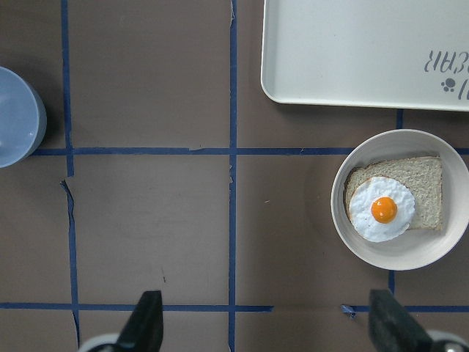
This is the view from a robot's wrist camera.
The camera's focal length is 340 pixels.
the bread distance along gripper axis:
32.0 centimeters
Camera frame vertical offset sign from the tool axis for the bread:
Up
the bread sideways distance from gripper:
24.5 centimeters right
